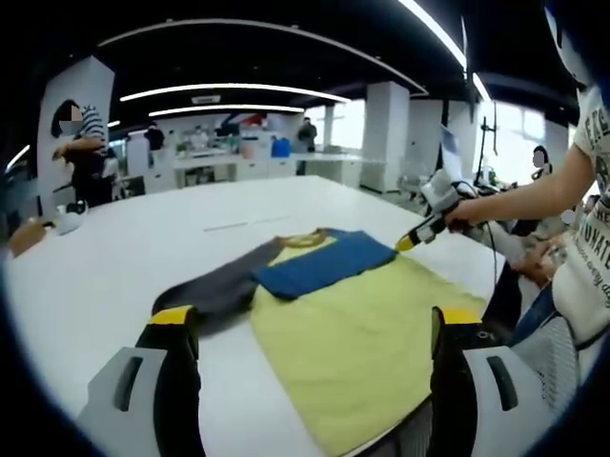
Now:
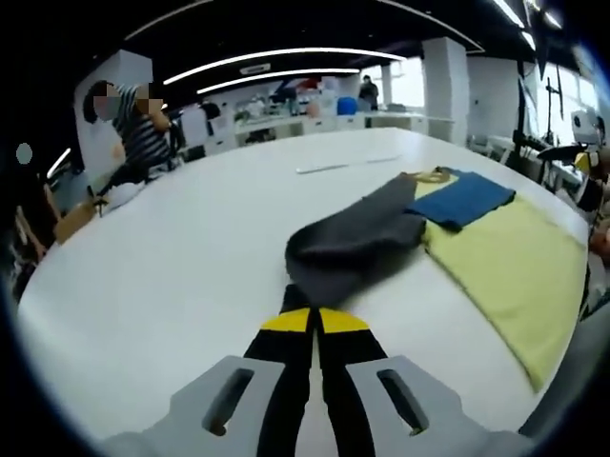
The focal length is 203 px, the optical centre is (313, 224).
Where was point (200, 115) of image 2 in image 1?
[144, 145]
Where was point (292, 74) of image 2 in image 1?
[238, 108]
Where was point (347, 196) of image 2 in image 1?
[230, 257]
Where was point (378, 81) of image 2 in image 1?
[320, 121]
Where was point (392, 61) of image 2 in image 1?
[336, 102]
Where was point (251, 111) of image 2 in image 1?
[194, 143]
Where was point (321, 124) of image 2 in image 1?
[254, 166]
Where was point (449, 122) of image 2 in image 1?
[382, 164]
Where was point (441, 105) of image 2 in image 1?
[377, 147]
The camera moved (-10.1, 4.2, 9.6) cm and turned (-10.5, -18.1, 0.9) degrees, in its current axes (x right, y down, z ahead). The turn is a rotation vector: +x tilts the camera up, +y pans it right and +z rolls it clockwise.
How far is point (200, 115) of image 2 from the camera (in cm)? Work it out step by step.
In image 1: (144, 145)
Lens distortion: too large to triangulate
Depth ≈ 178.5 cm
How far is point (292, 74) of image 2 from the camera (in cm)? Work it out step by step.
In image 1: (238, 108)
Lens distortion: too large to triangulate
Depth ≈ 492.3 cm
